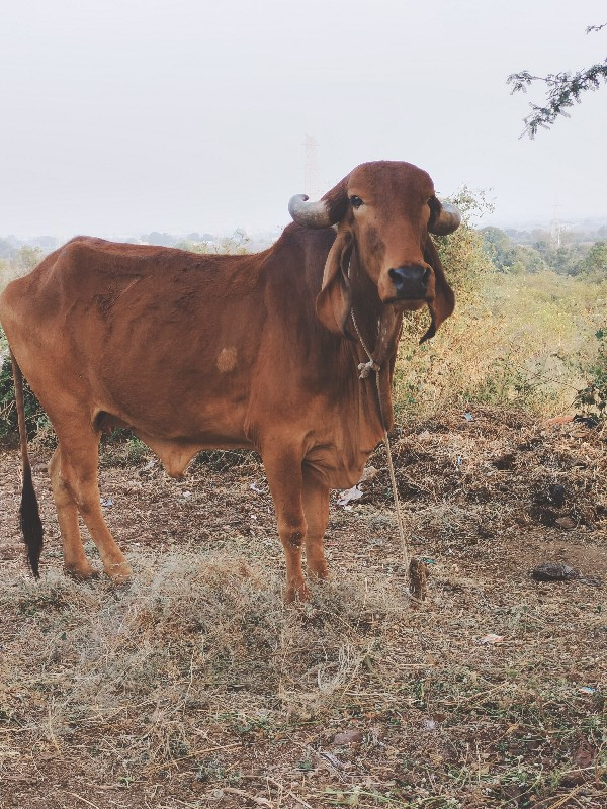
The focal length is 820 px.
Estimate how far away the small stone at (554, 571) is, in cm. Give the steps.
Edges: (531, 572), (578, 572)
True size ~ 26.5 cm
Apparent size = 578 - 531 = 47 px
Depth = focal length * true size / apparent size = 820 * 26.5 / 47 = 462.3 cm
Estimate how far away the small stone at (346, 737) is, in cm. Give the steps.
Edges: (333, 741), (362, 734)
True size ~ 11.3 cm
Apparent size = sqrt((362 - 333)**2 + (741 - 734)**2) = 30 px
Depth = focal length * true size / apparent size = 820 * 11.3 / 30 = 308.9 cm
